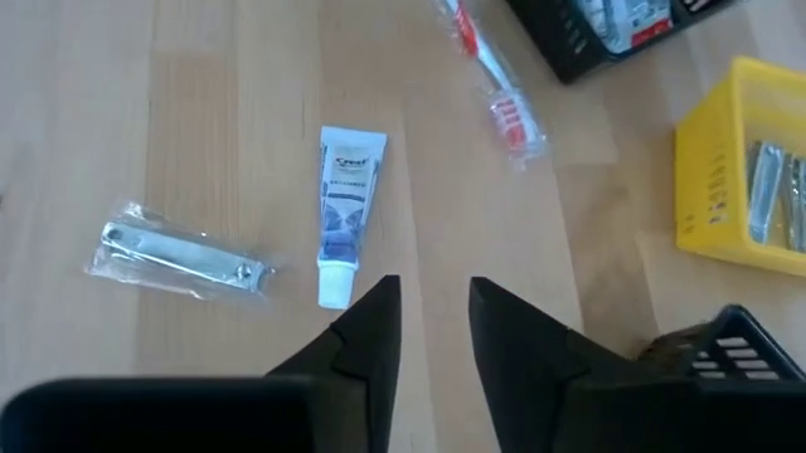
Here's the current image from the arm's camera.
Q1. To guide a person at the camera from the clipper to the tube, do I say go left or right?
a. left
b. right
A1. b

Q2. Seen from the wrist camera, if a straight sideways move brings the gripper against the clipper, which side of the clipper, left or right, gets touched?
a. left
b. right
A2. b

Q3. Do you agree or disagree: the gripper isn't to the left of the tube in the wrist camera image.
a. agree
b. disagree
A3. a

Q4. For the shortest reach from an image edge to the yellow basket near <705, 189>, should the arm enter from the right or left edge?
a. left
b. right
A4. b

